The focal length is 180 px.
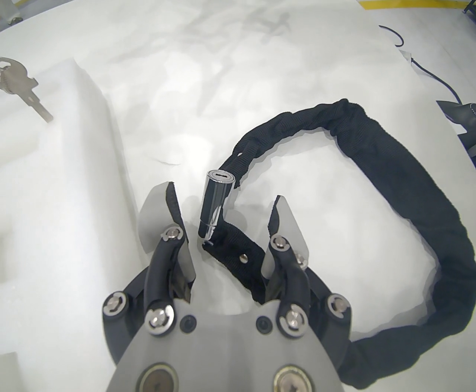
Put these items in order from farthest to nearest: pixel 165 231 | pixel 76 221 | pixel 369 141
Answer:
pixel 369 141 > pixel 76 221 > pixel 165 231

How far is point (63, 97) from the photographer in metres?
0.141

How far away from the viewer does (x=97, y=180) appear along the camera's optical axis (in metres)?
0.135

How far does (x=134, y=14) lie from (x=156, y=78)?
137 mm

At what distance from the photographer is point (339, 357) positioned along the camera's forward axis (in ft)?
0.192

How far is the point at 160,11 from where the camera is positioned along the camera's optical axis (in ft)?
0.730

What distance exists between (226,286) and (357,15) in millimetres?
375

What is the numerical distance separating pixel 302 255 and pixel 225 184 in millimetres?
58

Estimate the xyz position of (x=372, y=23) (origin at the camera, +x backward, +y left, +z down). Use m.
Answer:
(-0.211, -0.195, -0.237)

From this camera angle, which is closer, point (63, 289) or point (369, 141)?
point (63, 289)

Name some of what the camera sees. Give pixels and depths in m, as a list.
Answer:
- keyhole (220,174): 0.118 m

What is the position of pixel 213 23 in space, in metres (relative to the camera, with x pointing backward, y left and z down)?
(-0.212, 0.019, -0.223)

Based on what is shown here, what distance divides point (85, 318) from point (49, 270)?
42mm

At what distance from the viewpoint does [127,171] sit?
0.162 meters

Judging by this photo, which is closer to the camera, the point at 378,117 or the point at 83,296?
the point at 83,296

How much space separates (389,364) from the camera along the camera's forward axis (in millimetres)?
98

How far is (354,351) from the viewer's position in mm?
103

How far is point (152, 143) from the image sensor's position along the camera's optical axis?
0.169 metres
